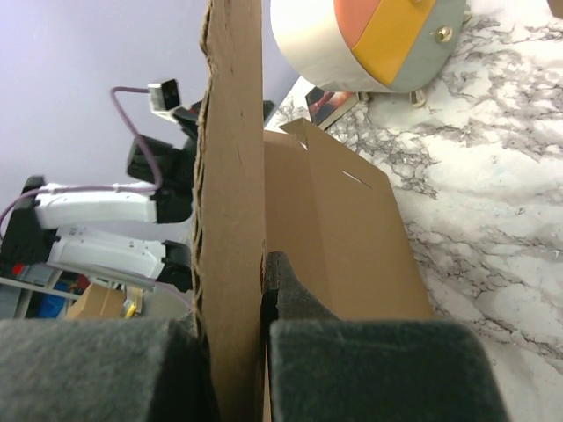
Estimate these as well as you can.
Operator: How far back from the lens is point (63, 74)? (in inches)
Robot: 28.8
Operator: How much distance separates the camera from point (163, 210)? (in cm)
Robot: 59.2
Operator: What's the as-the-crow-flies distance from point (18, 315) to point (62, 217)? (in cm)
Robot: 238.7
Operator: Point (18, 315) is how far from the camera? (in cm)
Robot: 232.8
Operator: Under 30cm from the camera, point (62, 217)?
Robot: No.
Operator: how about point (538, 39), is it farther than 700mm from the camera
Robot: No.
